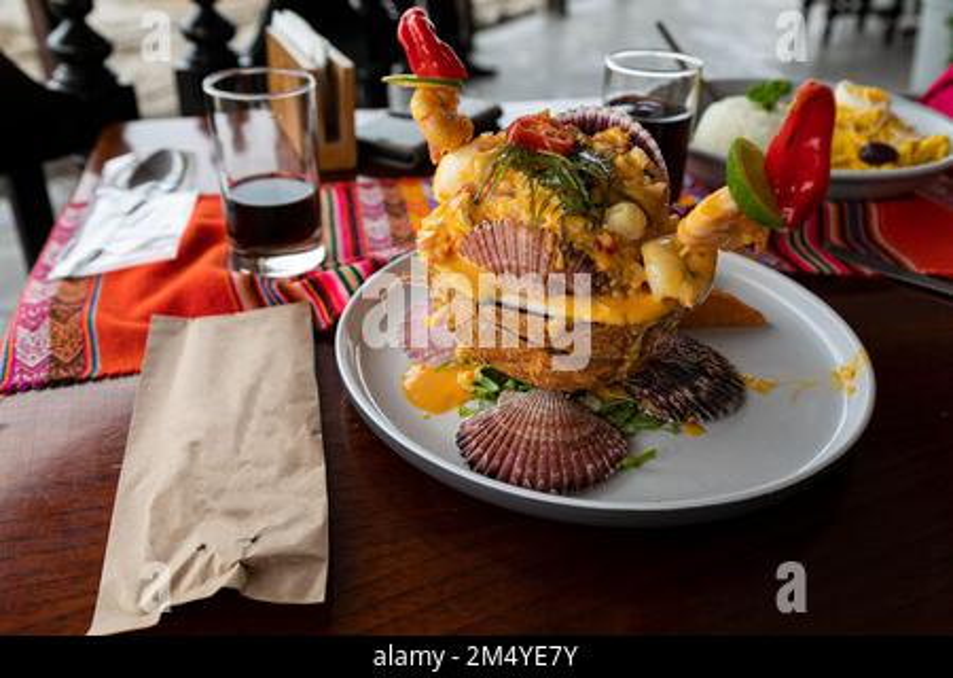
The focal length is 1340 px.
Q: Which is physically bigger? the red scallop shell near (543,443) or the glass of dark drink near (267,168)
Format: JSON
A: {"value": "glass of dark drink"}
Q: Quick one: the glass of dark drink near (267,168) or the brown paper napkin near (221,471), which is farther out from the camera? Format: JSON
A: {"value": "glass of dark drink"}
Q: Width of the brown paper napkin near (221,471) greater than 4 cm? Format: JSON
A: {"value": true}
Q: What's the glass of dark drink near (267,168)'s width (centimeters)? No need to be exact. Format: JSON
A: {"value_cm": 6}
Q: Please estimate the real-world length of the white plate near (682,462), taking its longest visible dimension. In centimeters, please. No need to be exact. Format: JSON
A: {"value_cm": 25}
